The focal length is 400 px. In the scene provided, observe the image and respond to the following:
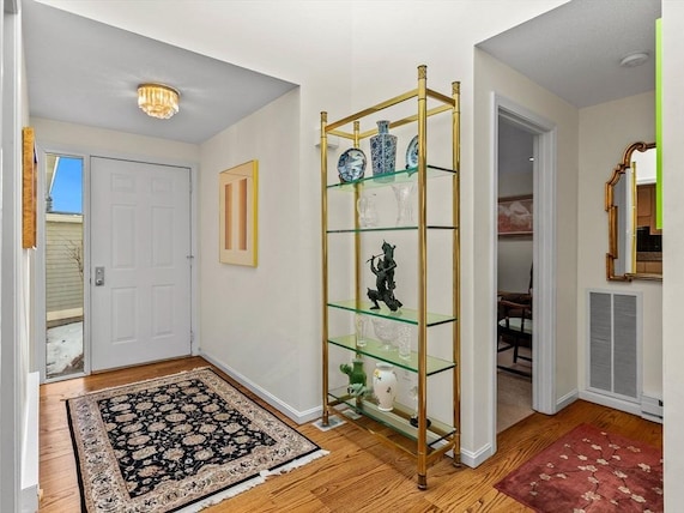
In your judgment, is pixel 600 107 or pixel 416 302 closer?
pixel 416 302

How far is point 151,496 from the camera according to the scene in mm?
1943

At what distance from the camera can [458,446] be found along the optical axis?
2236 millimetres

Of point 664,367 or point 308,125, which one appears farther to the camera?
point 308,125

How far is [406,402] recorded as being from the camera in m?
2.68

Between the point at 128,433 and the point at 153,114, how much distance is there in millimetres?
2194

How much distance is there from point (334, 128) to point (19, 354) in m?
2.13

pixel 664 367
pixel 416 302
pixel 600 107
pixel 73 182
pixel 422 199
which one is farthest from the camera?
pixel 73 182

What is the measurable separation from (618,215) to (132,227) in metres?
4.35

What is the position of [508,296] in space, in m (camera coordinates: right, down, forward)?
(1.98, 0.48, 4.73)

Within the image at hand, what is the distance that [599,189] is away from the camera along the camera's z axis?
3151 millimetres

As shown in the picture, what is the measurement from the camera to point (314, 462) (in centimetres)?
227

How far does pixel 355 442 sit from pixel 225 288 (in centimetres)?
201

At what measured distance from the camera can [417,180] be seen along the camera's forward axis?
2.27 m

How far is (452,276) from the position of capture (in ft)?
7.68

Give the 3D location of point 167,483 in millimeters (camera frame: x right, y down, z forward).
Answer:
(-910, 1180, 2047)

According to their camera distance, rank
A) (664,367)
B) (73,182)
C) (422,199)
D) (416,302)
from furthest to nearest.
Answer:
(73,182) > (416,302) > (422,199) > (664,367)

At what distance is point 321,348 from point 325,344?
0.20m

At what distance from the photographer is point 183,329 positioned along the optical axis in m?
4.33

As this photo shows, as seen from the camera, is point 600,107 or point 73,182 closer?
point 600,107

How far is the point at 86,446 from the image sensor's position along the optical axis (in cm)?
240

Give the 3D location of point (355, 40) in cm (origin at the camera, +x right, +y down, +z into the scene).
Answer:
(10, -162, 296)

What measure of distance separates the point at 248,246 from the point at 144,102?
1.31 metres
